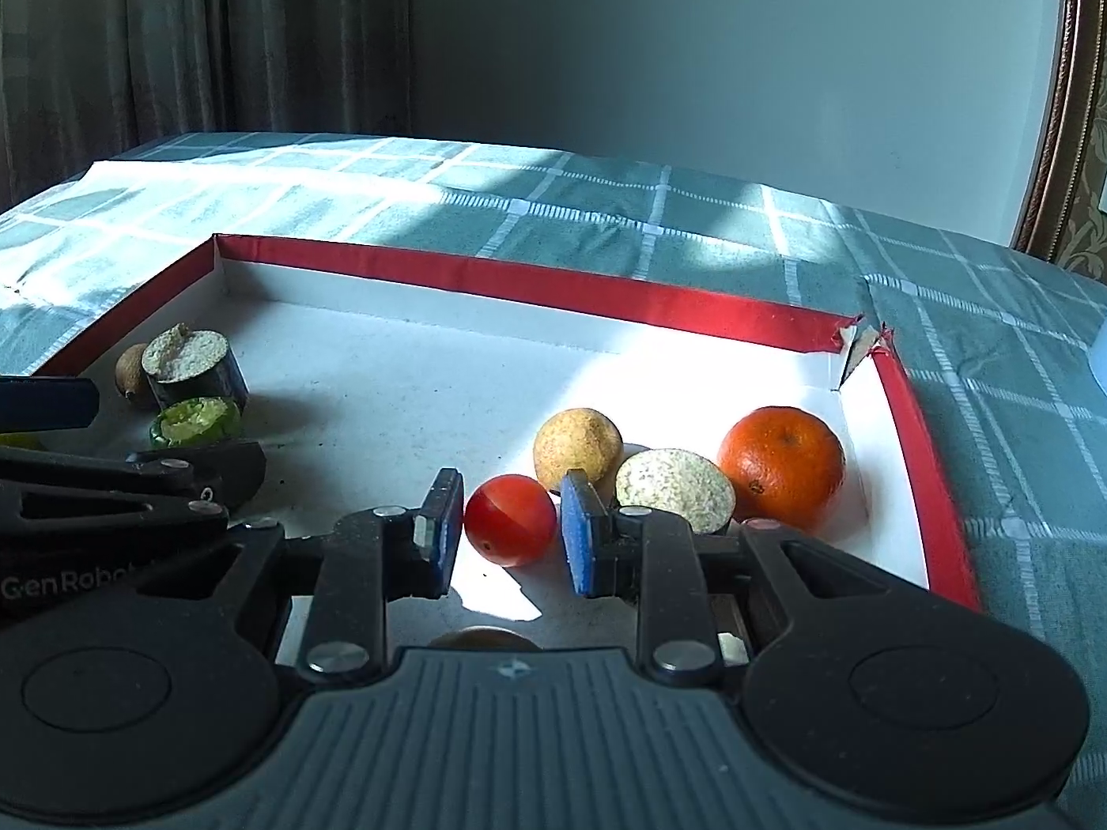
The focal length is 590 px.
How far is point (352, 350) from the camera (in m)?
0.25
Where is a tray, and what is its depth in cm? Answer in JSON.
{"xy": [518, 282], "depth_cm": 25.1}
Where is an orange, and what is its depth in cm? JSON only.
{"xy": [783, 462], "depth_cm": 15.9}
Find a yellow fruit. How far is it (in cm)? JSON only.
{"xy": [577, 443], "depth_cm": 17.5}
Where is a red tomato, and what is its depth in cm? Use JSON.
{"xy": [509, 518], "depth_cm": 13.3}
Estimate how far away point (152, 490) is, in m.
0.11
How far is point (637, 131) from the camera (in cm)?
100.6
